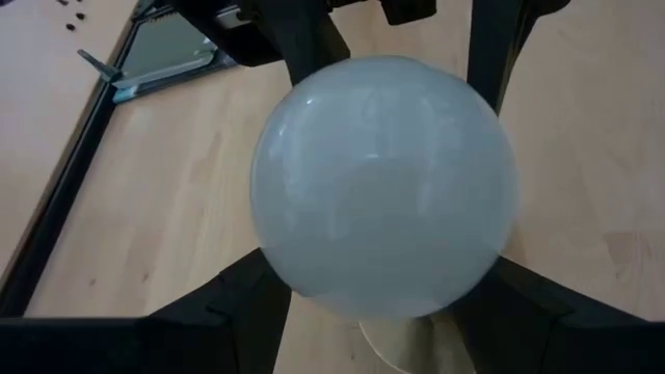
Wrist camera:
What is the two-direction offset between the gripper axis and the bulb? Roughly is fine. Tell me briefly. Jog 0 mm to the right and 35 mm up.
